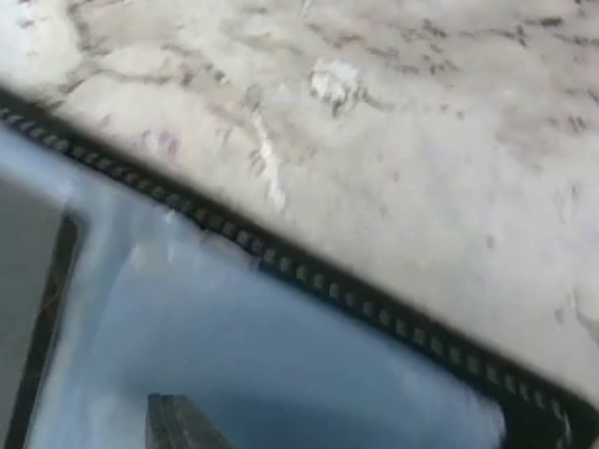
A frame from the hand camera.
Prompt: I'm checking: the spot at pixel (305, 103) further than 20 cm from the camera? True or false?
Response: false

Prompt: How far away does the spot at pixel (452, 448) sit from the point where this was shot? A rough figure will do.
Response: 14 cm

Prompt: How far away does the spot at pixel (121, 0) sit from the point where this was shot? A rough figure will do.
Response: 15 cm

Prompt: From where this photo was taken, how far away is the spot at pixel (473, 316)? A rough figure will do.
Response: 14 cm

Prompt: distance from camera to the spot at pixel (202, 186)? A rough figure will do.
Response: 15 cm

Prompt: Pick the nearer of the spot at pixel (20, 86) and the spot at pixel (588, 430).
Response: the spot at pixel (588, 430)

